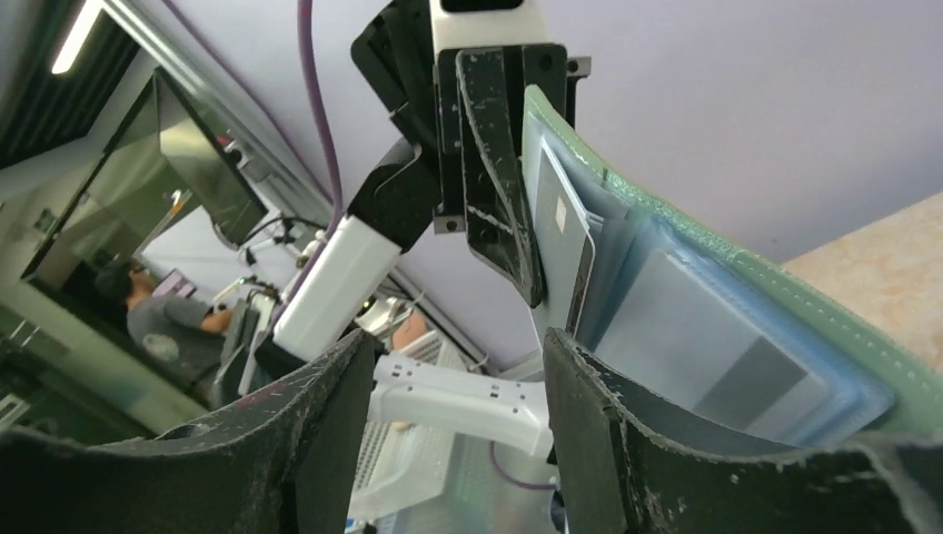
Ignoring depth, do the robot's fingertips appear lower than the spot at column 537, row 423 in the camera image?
No.

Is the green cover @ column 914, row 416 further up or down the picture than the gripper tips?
Down.

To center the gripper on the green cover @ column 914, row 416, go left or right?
Right.

